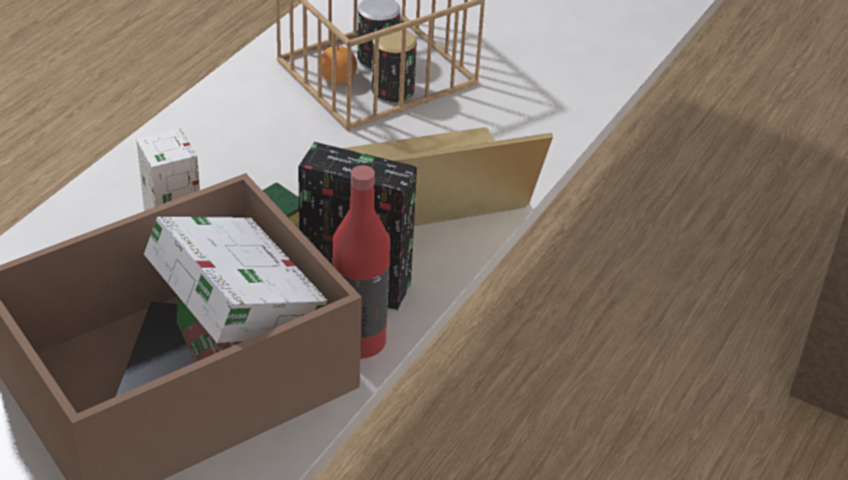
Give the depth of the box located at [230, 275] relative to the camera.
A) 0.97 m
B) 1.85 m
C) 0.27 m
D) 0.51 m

B

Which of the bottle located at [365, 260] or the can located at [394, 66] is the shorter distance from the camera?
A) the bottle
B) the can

A

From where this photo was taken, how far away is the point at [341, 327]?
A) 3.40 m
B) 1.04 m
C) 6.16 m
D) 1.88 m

D

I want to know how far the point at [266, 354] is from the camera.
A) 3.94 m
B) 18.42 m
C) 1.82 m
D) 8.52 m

C

